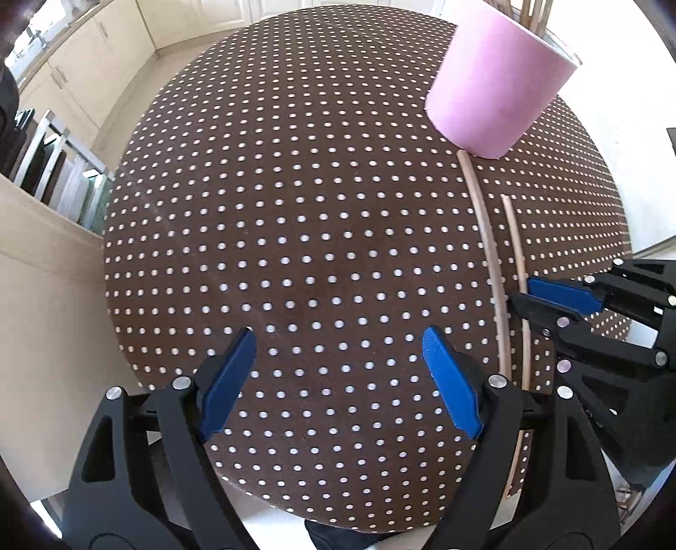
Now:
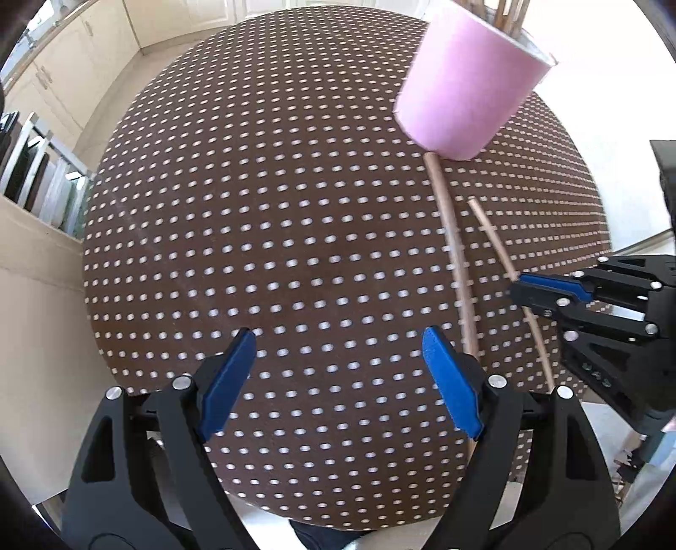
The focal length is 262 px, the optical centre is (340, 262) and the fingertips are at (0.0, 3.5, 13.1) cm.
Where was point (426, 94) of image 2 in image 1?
[458, 91]
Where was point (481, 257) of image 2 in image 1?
[512, 254]
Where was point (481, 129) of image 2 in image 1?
[511, 126]
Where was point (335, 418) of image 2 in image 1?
[348, 419]
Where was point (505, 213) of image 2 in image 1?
[533, 211]
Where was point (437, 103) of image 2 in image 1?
[468, 100]
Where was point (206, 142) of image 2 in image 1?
[236, 135]
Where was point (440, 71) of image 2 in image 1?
[472, 68]
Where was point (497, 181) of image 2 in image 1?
[525, 180]
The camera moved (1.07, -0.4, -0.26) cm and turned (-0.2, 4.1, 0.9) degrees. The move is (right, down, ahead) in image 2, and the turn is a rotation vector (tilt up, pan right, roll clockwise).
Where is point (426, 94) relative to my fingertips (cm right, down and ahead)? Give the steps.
Match in image 1: (458, 91)
Lens distortion: too large to triangulate
Depth ≈ 16.5 cm
Right of the camera ≈ 6.7 cm
Down from the camera ≈ -13.0 cm
From the fingertips = (right, down, depth) - fingertips = (6.7, -13.0, 16.5) - (0.0, 3.5, 13.1) = (6.7, -16.5, 3.4) cm
Would the fingertips close on that exact spot? no
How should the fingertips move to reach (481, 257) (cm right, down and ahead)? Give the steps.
Match in image 1: (512, 254)
Lens distortion: too large to triangulate
Depth ≈ 18.5 cm
Right of the camera ≈ 11.1 cm
Down from the camera ≈ -0.4 cm
From the fingertips = (right, down, depth) - fingertips = (11.1, -0.4, 18.5) - (0.0, 3.5, 13.1) = (11.1, -3.9, 5.4) cm
Would the fingertips close on that exact spot? no
